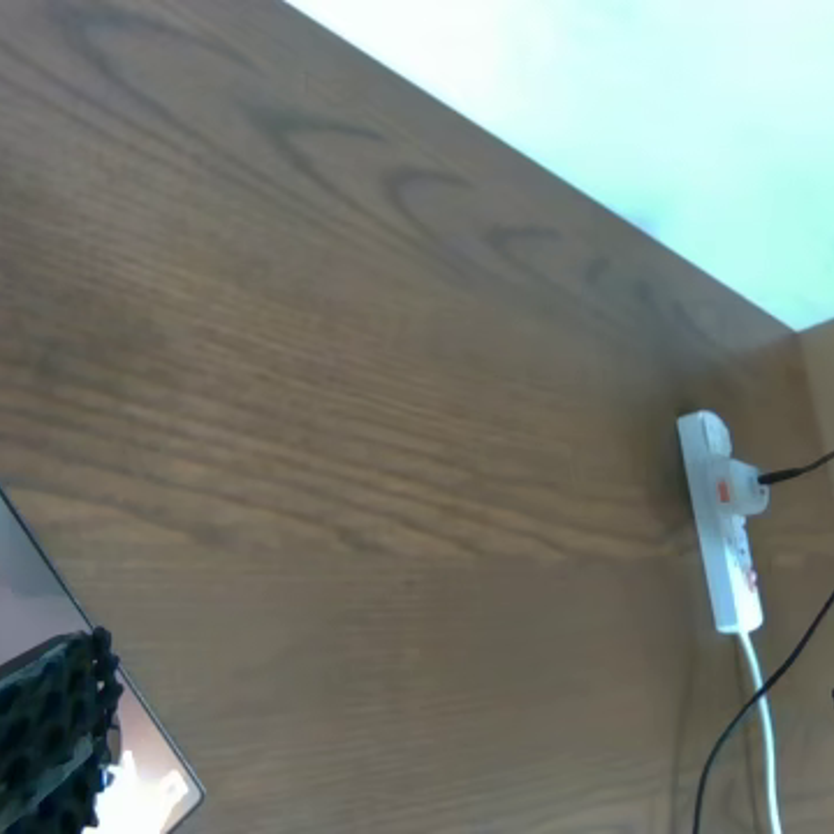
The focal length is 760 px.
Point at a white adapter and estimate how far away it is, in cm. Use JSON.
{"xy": [728, 494], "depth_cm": 68.7}
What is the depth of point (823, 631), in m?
0.883
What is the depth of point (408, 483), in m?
0.447
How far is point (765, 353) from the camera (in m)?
1.005
